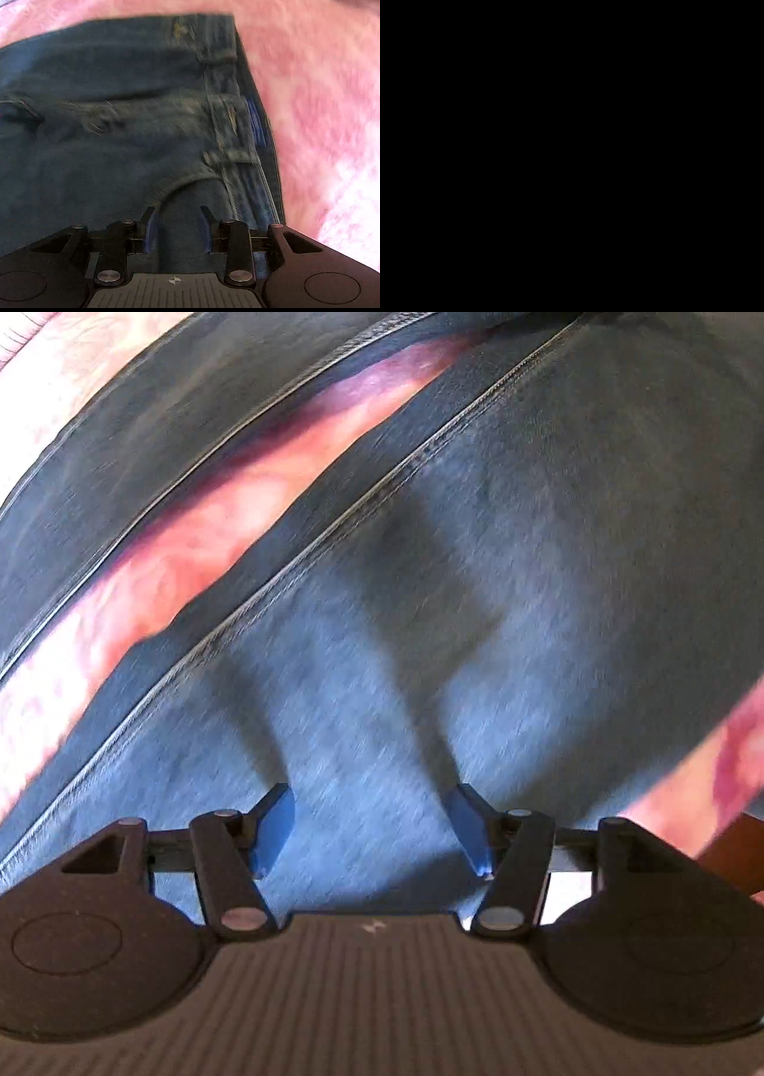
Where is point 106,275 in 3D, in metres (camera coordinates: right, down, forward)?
(-0.024, 0.036, 0.056)

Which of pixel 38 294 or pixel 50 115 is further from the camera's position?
pixel 50 115

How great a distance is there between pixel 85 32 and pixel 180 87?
17.0 cm

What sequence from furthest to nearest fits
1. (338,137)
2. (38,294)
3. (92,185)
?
(338,137) > (92,185) > (38,294)

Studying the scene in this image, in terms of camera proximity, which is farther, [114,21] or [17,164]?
[114,21]

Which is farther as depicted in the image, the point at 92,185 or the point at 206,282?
the point at 92,185

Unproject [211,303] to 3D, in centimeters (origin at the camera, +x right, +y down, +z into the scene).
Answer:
(0.7, 3.9, 4.9)

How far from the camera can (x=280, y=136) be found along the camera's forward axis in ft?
0.756

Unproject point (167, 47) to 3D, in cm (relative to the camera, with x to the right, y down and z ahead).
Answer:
(-2.5, -13.1, 25.3)

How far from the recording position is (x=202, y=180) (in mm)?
180

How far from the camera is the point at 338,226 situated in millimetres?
200

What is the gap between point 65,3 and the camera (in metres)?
0.287

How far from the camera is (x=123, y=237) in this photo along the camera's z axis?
3.16 inches

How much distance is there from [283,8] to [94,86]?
1.140 ft

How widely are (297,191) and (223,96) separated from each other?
127 mm

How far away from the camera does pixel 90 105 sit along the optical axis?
0.222 m

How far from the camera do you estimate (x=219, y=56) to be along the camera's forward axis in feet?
0.835

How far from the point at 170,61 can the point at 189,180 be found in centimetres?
15.2

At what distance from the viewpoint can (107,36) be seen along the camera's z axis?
0.847ft

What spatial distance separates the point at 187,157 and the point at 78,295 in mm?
166

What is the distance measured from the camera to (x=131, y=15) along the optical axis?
10.84 inches

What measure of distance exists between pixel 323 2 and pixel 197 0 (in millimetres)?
315

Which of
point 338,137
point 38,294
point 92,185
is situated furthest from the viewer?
point 338,137
